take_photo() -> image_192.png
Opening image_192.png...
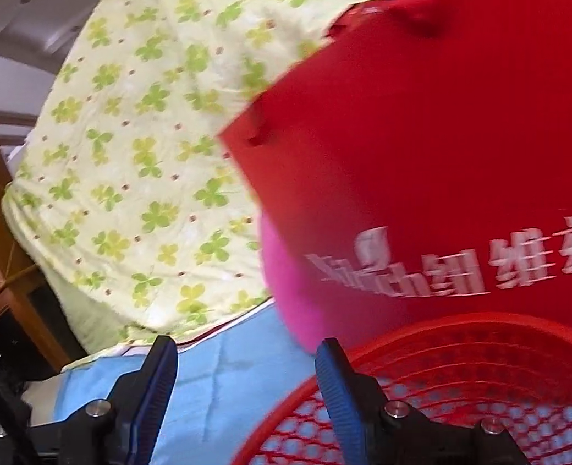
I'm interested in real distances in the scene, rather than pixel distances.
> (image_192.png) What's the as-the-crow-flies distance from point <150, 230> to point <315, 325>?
around 77cm
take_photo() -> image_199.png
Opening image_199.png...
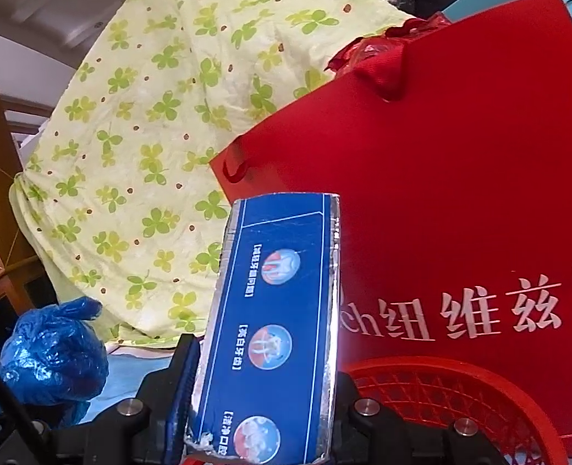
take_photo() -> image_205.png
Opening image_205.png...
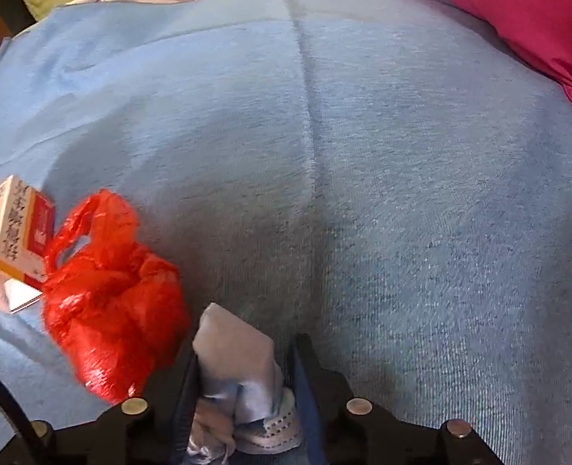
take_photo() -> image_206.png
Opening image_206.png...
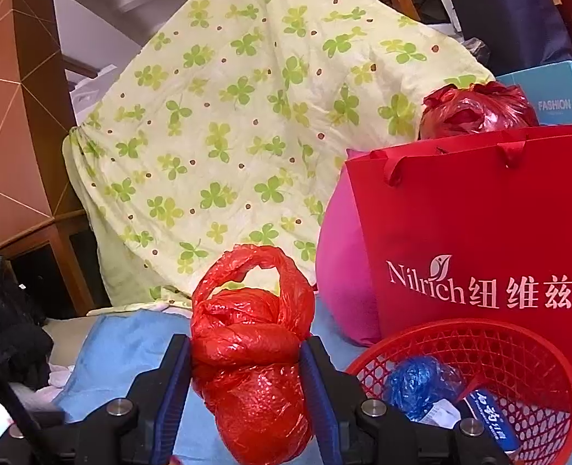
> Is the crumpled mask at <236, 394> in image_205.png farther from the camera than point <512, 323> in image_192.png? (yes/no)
no
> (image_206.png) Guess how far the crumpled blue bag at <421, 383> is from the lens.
around 29cm
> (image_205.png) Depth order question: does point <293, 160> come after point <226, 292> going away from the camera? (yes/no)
yes
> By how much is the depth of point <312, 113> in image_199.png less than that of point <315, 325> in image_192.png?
26cm
